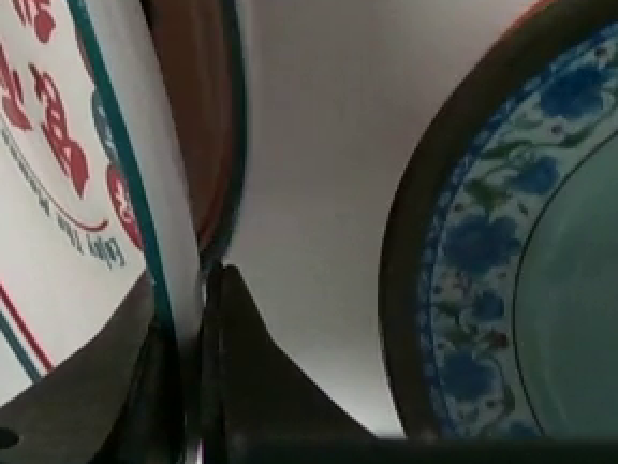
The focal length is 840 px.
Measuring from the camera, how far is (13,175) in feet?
0.781

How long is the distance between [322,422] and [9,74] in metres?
0.164

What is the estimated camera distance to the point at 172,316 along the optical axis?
115 millimetres

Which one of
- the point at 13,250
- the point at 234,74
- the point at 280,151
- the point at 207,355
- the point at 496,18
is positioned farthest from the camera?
the point at 13,250

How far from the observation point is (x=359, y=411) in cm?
21.7

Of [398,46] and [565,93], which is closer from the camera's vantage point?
[565,93]

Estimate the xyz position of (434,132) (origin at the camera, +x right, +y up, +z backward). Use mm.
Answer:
(20, 16, -138)

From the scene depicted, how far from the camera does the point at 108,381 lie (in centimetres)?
9.1

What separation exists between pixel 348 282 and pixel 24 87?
0.096 metres

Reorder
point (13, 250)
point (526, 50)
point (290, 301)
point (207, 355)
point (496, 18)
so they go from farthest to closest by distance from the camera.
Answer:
point (13, 250), point (290, 301), point (496, 18), point (526, 50), point (207, 355)

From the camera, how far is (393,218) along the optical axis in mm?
152

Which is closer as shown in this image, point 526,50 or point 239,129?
point 526,50

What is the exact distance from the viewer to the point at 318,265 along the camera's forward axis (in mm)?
202

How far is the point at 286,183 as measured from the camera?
0.196 metres

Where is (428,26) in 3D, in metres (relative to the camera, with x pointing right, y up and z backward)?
(0.022, 0.038, -0.157)

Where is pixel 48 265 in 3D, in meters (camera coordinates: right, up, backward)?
(-0.078, -0.010, -0.246)

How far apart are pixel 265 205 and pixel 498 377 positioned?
0.070 metres

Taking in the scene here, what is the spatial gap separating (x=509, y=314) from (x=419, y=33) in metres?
0.054

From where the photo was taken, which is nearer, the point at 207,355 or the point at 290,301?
the point at 207,355

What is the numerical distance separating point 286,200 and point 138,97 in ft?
0.305

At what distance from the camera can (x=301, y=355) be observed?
0.221m

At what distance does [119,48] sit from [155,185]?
19 mm

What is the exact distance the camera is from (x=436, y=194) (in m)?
0.145
